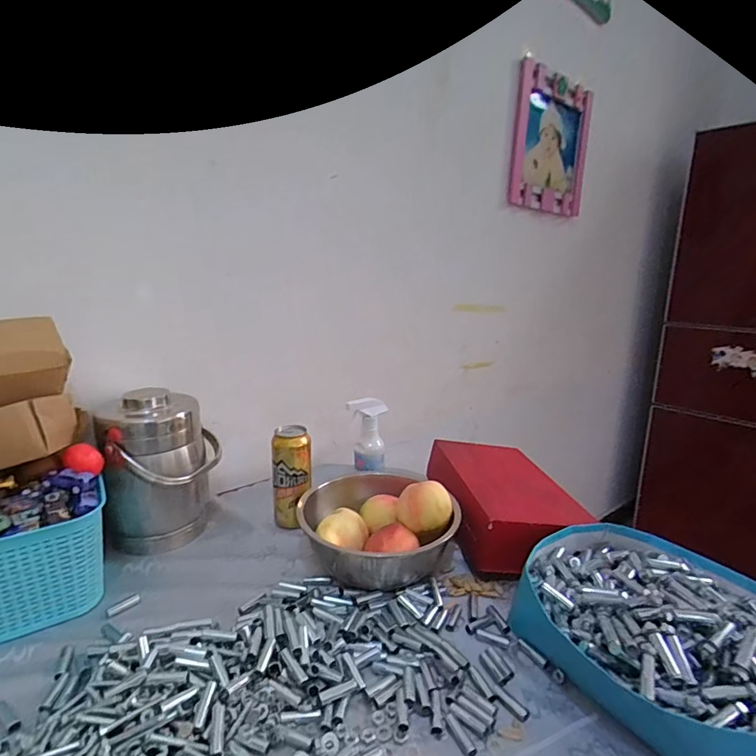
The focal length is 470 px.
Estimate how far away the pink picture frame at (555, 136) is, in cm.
132.4
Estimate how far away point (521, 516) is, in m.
0.74
